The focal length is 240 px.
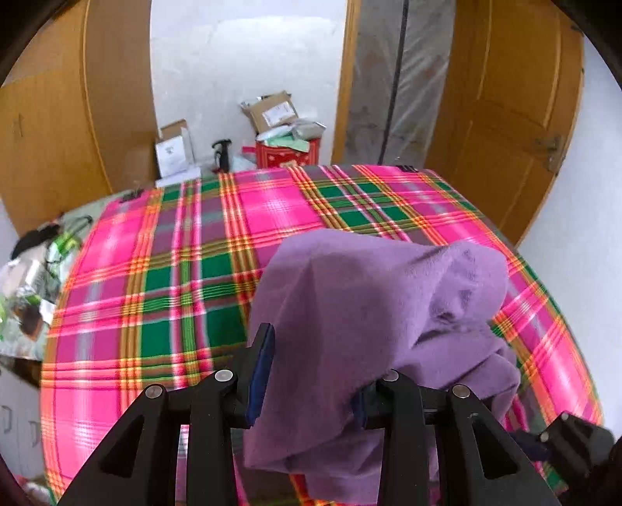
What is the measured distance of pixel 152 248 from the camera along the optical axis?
291 millimetres

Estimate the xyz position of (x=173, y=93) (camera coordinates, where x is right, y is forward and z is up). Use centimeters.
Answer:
(-67.7, 81.1, 86.2)

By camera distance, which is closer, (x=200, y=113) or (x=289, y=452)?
(x=289, y=452)

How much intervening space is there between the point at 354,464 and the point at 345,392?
52 mm

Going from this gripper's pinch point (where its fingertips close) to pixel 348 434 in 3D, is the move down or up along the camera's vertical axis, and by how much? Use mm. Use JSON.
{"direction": "down", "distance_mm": 44}

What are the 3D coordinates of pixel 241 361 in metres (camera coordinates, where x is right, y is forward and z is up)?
(-0.027, 0.087, -0.037)

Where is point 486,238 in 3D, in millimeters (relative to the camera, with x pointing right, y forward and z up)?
(329, 354, 55)

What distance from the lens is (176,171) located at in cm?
99.8

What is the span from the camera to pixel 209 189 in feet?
1.34

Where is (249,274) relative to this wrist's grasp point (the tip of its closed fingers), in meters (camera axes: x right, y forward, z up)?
(-0.067, 0.135, 0.027)

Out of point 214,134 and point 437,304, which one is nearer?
point 437,304

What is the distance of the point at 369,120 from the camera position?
139.1 cm

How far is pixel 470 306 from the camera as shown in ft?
0.35

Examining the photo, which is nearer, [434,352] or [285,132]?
[434,352]

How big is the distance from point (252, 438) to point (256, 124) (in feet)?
3.70

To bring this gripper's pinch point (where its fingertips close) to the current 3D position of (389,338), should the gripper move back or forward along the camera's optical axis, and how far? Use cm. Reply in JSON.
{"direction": "back", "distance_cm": 4.6}

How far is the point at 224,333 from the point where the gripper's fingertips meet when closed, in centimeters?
11.9

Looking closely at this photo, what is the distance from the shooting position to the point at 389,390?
0.234 feet

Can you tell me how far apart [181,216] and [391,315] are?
1.203 feet

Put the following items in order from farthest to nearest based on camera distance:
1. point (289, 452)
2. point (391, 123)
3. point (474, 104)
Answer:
point (391, 123) → point (474, 104) → point (289, 452)

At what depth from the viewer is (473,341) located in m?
0.10

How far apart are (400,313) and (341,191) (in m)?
0.36

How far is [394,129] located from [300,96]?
2.706 feet

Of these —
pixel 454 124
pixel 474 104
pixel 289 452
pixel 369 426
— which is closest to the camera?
pixel 369 426

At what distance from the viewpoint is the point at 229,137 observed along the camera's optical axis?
1.08 m

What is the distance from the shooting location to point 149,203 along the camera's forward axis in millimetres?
379

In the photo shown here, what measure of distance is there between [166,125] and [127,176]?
0.38 metres
